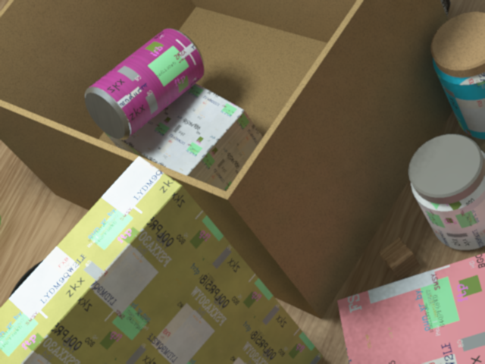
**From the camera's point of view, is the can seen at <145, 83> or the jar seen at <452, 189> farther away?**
the can

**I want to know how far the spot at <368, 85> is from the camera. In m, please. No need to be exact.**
1.01 m

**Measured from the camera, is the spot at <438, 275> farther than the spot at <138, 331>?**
yep

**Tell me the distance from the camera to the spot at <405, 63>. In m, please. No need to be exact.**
1.05 m

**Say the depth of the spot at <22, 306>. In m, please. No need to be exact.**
0.82 m

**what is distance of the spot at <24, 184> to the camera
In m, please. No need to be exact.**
1.35 m

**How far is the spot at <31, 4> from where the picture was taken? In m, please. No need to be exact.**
1.20 m

